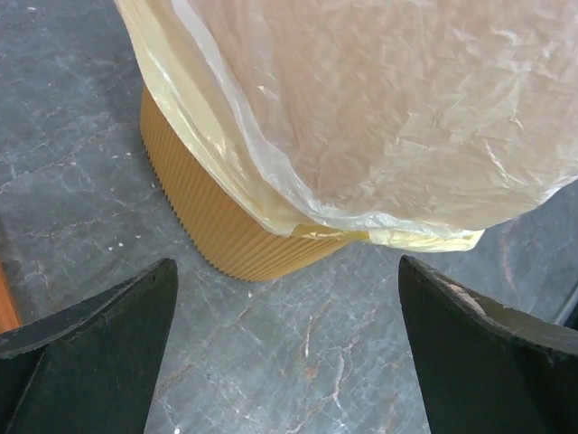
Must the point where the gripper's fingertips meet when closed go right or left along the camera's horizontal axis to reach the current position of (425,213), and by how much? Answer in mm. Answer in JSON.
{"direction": "right", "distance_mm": 51}

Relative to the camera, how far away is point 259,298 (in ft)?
1.023

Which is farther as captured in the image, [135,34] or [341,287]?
[341,287]

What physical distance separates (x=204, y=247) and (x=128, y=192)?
74 mm

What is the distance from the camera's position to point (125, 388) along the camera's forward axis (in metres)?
0.102

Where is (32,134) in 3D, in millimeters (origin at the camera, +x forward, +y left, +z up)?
(286, 188, 61)

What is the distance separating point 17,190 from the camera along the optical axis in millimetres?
266

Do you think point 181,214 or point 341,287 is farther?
point 341,287

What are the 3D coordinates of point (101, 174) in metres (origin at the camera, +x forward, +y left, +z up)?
(0.297, 0.142, 0.032)

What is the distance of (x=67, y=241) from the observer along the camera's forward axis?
0.876 feet

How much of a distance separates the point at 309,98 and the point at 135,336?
0.086 meters

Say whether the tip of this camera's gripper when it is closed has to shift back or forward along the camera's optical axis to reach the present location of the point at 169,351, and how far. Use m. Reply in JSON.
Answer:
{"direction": "forward", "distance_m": 0.118}

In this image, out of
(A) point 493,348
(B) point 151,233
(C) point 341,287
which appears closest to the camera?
(A) point 493,348

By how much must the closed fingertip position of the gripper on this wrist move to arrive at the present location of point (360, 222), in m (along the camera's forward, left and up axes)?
(0.002, -0.029, 0.017)

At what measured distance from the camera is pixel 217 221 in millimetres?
249

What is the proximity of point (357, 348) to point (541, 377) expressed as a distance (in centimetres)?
28.2

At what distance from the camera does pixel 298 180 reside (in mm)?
145

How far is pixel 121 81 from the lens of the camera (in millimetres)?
338

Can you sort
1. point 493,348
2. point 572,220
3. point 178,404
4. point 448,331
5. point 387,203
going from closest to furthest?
point 493,348, point 448,331, point 387,203, point 178,404, point 572,220

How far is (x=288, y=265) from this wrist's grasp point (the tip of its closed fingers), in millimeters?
122

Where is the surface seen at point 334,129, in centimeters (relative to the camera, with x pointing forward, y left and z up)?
(12.0, -1.4, 2.7)

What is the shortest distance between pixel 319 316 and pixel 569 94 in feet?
0.882

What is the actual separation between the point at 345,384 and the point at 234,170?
0.231 metres

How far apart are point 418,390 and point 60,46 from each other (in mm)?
425

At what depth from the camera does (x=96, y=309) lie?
0.310ft

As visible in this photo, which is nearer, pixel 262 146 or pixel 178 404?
pixel 262 146

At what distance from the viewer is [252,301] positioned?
30.8 cm
